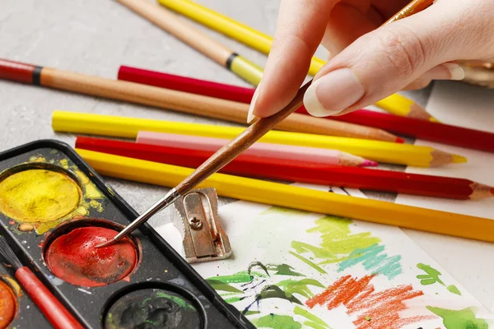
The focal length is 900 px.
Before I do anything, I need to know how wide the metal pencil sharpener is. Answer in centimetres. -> 1.4 centimeters
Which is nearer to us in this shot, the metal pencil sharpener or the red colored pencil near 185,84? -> The metal pencil sharpener
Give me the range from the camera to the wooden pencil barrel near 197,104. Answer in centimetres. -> 35.7 centimeters
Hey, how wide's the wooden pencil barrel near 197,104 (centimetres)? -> 0.8 centimeters
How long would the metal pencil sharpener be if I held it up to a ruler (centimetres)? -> 2.5 centimeters
